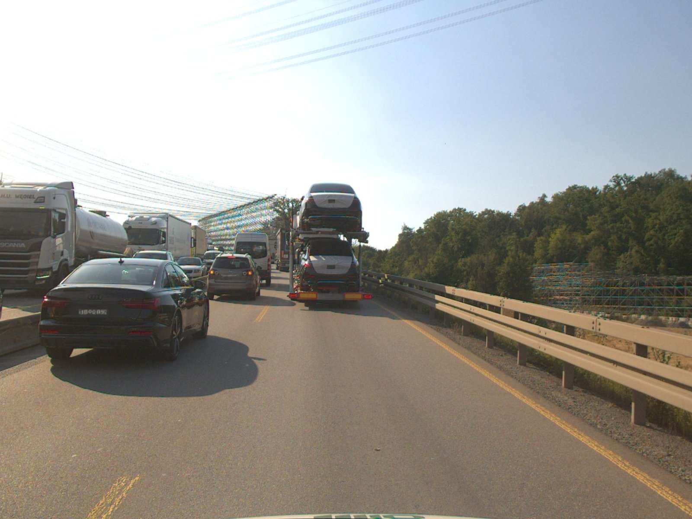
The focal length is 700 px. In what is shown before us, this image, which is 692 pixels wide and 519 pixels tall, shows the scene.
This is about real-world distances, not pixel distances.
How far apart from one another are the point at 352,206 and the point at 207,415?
14016 millimetres

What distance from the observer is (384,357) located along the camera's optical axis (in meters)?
11.0

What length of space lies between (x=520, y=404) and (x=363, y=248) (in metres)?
17.1

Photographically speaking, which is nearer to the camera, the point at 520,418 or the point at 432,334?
the point at 520,418

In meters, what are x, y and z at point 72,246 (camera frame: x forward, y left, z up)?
(25.07, 9.90, 0.45)

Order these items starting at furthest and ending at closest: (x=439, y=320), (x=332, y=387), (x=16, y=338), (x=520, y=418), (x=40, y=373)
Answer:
(x=439, y=320), (x=16, y=338), (x=40, y=373), (x=332, y=387), (x=520, y=418)

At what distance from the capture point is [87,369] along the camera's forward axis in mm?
9406

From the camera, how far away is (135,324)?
9255 millimetres

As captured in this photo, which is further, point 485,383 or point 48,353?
point 48,353

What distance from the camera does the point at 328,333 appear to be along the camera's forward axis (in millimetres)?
14305

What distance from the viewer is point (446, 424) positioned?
21.5 ft

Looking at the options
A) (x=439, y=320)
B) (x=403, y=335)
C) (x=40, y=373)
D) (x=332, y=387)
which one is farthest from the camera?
(x=439, y=320)

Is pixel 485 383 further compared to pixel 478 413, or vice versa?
pixel 485 383

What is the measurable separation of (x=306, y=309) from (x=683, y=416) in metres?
30.7

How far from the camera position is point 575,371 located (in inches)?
370

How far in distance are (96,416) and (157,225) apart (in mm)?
37666

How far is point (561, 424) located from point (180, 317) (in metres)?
5.99

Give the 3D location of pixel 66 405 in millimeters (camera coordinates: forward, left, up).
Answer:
(7194, 2900, -1446)

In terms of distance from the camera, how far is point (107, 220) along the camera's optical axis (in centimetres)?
3172

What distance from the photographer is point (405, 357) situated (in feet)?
36.1

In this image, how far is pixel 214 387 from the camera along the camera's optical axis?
8.23m

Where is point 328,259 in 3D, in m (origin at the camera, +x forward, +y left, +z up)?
(20.69, 0.51, -0.01)

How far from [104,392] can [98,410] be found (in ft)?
2.86
